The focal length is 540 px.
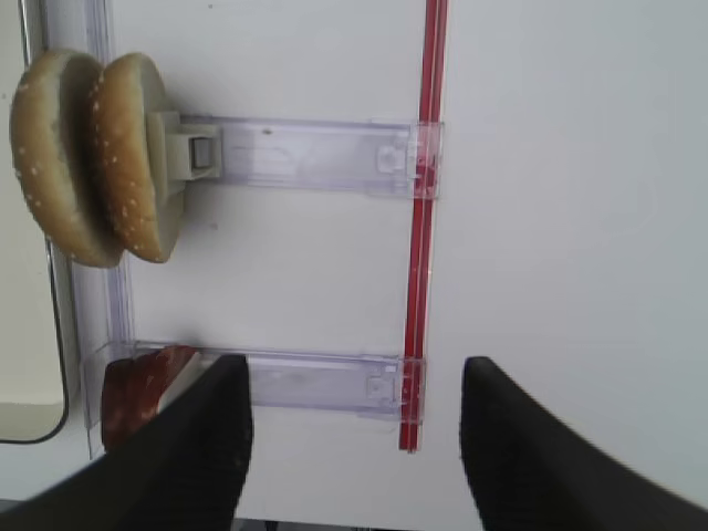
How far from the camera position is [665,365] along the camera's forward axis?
11.41 inches

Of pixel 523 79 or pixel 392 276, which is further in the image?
pixel 392 276

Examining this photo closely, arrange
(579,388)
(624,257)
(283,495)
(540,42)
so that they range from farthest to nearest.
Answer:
1. (283,495)
2. (579,388)
3. (624,257)
4. (540,42)

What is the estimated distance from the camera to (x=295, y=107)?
0.267 m

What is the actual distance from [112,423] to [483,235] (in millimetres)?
202

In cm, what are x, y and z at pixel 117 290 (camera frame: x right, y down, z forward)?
(-13.1, 2.3, 29.7)

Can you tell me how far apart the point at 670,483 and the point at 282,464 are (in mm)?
222

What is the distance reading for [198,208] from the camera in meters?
0.283

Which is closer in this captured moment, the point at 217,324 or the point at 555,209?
the point at 555,209

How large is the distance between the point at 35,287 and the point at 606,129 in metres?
0.307

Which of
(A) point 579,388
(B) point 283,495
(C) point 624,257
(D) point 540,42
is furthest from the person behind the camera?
(B) point 283,495

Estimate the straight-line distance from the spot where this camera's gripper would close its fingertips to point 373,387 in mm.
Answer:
189

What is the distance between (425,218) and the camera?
0.277 meters

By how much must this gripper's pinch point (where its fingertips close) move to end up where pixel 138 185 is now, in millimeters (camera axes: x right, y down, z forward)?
(-79, -56, 79)

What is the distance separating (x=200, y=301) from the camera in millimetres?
296

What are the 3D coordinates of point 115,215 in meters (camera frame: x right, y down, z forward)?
(-0.093, -0.013, 0.210)

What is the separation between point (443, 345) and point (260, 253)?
0.111 metres

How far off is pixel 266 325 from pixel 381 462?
0.106 m

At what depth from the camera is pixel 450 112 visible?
26.3 cm

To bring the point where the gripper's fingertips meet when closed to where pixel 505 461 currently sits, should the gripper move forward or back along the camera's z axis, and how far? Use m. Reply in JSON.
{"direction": "back", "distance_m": 0.030}

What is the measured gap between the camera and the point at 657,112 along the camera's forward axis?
25.8 centimetres

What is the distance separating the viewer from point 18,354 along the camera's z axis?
30.9cm

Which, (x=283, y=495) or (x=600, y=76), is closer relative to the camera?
(x=600, y=76)

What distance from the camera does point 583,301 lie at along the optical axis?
284mm

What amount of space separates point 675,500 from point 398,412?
0.809ft

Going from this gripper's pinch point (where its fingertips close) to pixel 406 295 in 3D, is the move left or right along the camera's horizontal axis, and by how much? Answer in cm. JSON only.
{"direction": "right", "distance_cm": 2.7}

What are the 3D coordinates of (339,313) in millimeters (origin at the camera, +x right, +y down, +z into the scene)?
(-10, 35, 293)
